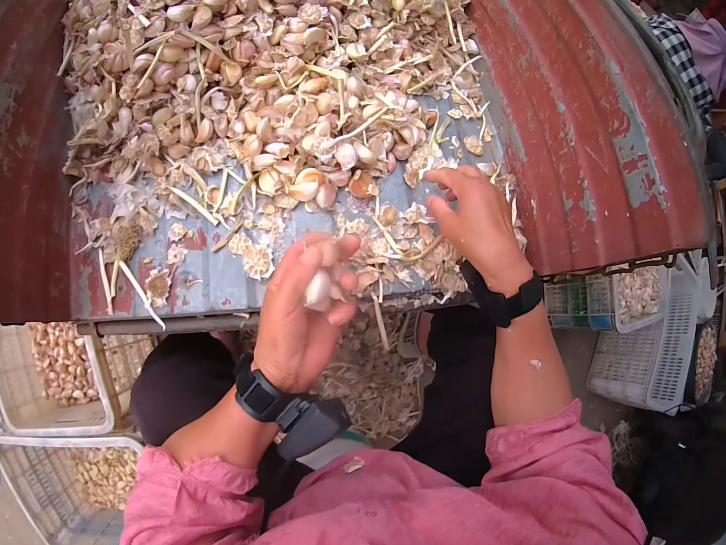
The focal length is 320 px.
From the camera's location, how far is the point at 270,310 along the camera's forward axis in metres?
0.23

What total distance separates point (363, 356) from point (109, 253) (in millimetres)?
552

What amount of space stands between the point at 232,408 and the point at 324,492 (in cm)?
18.9

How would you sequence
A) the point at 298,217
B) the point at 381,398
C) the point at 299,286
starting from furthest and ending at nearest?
the point at 381,398, the point at 298,217, the point at 299,286

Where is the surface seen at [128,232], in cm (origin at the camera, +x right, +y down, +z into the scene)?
(-25.2, -4.3, 27.9)

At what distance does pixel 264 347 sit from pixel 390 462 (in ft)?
0.86

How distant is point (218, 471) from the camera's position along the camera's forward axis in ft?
0.70

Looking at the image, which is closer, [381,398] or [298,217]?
[298,217]

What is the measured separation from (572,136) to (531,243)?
5.82 inches

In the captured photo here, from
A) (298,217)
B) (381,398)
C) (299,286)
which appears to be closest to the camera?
(299,286)

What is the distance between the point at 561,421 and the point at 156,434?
40.7 cm

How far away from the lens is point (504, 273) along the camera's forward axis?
0.849 feet

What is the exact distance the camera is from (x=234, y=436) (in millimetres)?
224

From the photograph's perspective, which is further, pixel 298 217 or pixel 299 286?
pixel 298 217

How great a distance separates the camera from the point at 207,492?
0.691 ft

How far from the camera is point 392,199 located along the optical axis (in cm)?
36.3

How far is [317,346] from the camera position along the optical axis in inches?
9.83

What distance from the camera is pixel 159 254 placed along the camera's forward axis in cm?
30.0

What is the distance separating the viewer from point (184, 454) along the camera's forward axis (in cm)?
21.8

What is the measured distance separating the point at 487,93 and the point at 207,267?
44.6 cm

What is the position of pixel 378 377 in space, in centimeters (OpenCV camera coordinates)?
(3.9, 24.6, 73.0)

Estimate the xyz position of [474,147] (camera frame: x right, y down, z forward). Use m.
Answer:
(0.154, -0.166, 0.393)
